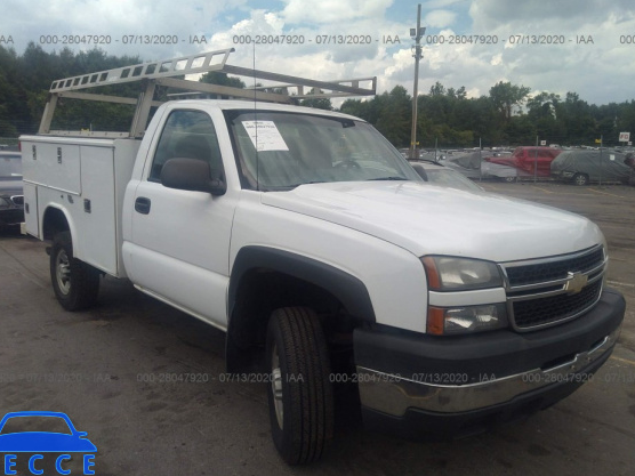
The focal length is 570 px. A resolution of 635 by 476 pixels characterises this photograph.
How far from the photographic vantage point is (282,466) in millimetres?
3150

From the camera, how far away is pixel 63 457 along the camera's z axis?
328 centimetres

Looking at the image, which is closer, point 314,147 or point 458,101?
point 314,147

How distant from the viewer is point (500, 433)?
11.7 feet

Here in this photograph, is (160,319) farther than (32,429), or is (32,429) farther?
(160,319)

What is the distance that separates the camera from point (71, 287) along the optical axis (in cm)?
573

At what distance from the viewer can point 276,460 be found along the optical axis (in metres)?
3.21

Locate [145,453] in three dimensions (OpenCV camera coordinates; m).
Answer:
(-0.99, 1.24, 3.28)

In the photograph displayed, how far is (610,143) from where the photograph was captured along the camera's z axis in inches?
1782

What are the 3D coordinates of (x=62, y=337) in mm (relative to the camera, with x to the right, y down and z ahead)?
(-2319, 903, 5185)

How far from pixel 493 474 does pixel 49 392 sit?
9.92 feet

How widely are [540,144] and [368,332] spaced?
1556 inches

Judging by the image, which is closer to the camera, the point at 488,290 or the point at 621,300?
the point at 488,290

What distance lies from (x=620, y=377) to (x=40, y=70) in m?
52.9

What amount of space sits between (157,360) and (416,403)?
2849 mm

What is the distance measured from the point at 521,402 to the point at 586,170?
25.9 metres

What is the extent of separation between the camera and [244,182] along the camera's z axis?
11.6 ft

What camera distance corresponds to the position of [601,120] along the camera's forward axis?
58.0m

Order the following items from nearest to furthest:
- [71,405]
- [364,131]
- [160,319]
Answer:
[71,405] < [364,131] < [160,319]

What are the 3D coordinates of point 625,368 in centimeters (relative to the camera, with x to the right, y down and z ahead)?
(253, 107, 465)

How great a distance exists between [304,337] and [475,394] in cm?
91

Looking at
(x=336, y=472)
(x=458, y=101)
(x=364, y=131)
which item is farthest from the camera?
(x=458, y=101)

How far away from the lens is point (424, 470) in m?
3.15
